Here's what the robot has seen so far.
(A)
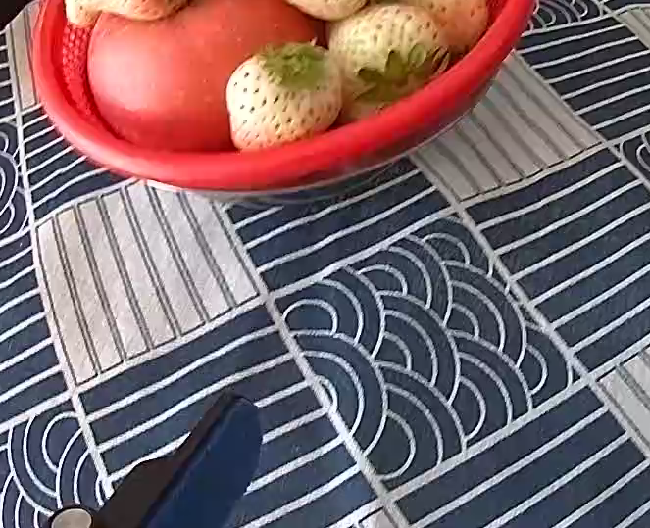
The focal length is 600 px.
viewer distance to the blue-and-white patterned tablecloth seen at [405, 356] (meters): 0.18
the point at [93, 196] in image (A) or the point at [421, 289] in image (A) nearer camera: point at [421, 289] in image (A)
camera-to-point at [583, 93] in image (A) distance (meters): 0.24
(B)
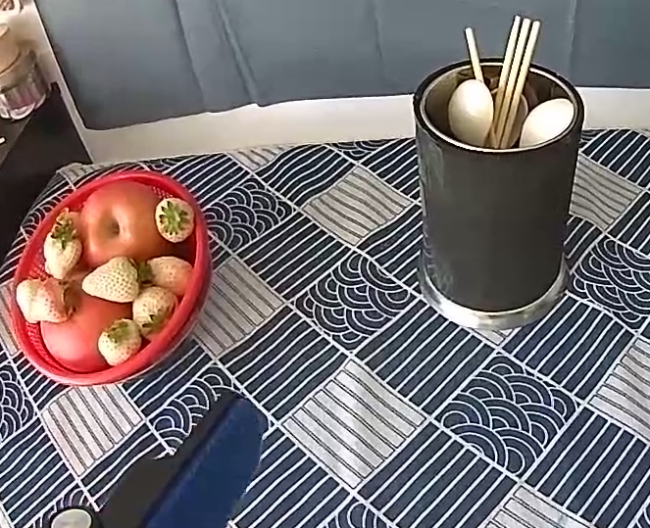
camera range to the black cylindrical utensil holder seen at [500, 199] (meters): 0.34
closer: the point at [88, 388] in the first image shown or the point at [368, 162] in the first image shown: point at [368, 162] in the first image shown
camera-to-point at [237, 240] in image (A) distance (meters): 0.21
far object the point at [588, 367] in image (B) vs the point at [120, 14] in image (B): point at [120, 14] in image (B)
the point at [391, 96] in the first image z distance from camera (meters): 0.16
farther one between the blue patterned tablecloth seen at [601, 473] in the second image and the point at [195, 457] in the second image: blue patterned tablecloth seen at [601, 473] in the second image
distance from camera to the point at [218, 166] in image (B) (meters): 0.61
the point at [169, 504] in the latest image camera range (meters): 0.08
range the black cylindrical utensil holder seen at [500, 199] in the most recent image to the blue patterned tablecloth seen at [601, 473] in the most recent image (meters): 0.19
